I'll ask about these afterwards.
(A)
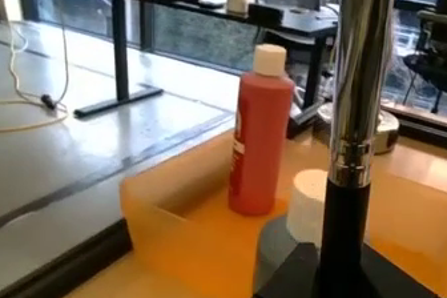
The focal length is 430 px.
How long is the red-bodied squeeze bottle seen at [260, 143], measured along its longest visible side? Approximately 16.6 cm.
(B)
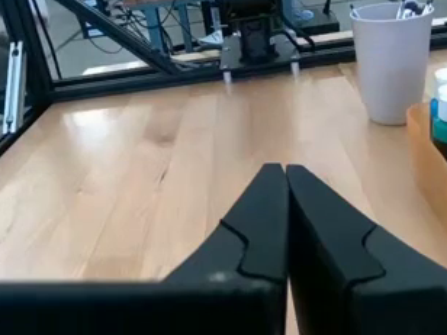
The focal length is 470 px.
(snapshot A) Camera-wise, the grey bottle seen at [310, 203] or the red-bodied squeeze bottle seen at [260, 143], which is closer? The grey bottle.
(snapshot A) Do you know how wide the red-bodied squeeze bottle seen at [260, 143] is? Approximately 4.7 cm.
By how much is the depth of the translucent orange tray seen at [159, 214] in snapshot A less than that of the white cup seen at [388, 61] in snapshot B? 18.1 cm.
